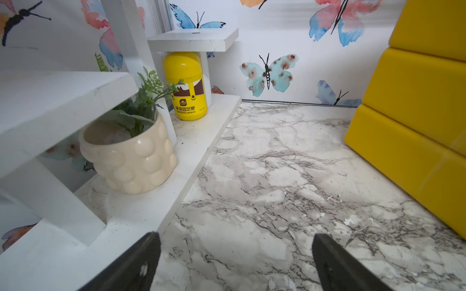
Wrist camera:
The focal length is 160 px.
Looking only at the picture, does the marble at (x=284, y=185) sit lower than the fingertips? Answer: no
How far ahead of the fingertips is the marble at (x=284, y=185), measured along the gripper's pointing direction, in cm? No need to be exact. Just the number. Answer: 13
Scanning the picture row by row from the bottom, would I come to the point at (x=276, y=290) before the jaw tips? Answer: yes
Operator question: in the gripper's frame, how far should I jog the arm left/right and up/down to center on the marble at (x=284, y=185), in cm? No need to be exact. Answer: right: 7, down: 7
